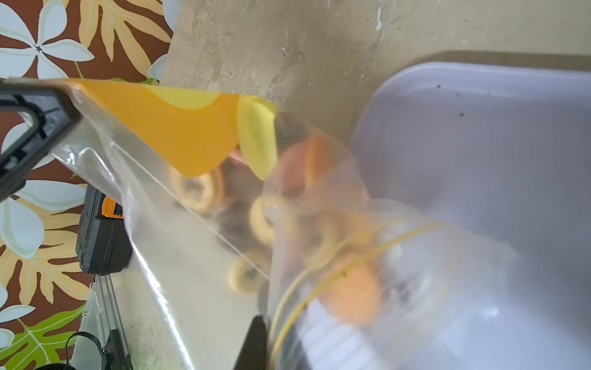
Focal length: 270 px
Question: I need to know if the spot at (448,181) is closer than 30 cm to the camera. Answer in JSON.
Answer: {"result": true}

Question: How distant is the spot at (448,181) from the spot at (64,286) in cm? Answer in JSON.
Answer: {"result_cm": 75}

Question: What's the distance from my viewpoint to the spot at (346,0) in cm? Answer in JSON.
Answer: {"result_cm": 22}

Question: Can you tell how far the spot at (64,286) is from the camera in cm? Answer in JSON.
Answer: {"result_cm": 55}

Question: What distance separates the spot at (81,34) from the camera in cm? Answer in JSON.
Answer: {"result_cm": 43}

